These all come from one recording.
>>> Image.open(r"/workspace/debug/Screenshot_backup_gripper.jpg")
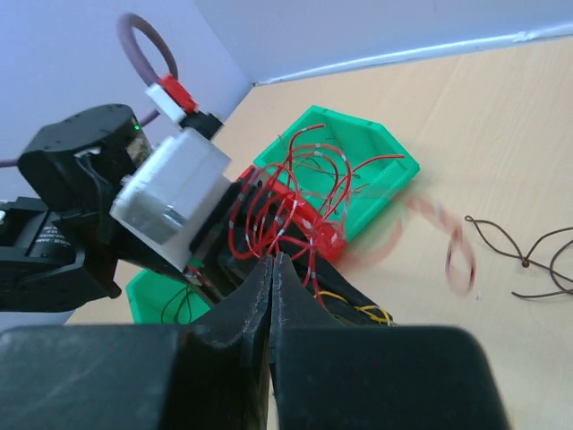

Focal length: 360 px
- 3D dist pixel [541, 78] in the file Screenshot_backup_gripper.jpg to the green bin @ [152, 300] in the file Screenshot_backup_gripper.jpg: 55.7 centimeters
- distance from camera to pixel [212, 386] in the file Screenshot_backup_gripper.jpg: 4.6 centimeters
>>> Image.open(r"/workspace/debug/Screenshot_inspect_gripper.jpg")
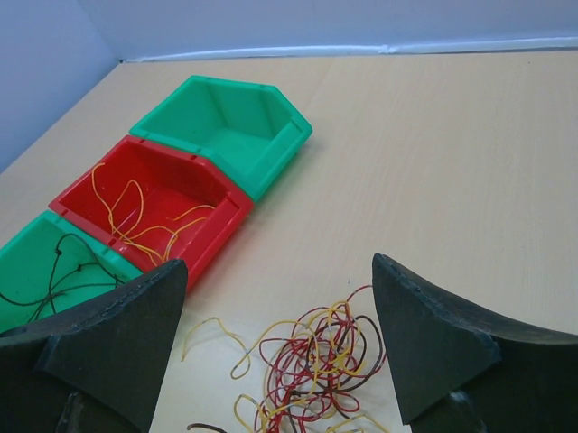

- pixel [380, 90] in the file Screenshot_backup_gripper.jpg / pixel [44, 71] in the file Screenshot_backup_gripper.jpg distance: 59.8 centimeters
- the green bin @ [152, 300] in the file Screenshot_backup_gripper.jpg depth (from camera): 47.0 centimeters
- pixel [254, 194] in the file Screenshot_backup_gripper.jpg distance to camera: 20.9 centimeters
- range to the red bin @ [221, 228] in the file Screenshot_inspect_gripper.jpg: 35.4 centimeters
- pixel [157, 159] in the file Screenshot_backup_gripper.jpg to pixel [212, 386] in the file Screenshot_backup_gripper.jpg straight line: 14.3 centimeters
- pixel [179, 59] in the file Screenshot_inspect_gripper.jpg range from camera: 73.0 centimeters
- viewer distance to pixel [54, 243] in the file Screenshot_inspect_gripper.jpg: 38.2 centimeters
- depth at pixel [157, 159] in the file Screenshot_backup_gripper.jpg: 16.9 centimeters
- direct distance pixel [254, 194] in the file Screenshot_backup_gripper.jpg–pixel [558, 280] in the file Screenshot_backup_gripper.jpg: 25.6 centimeters
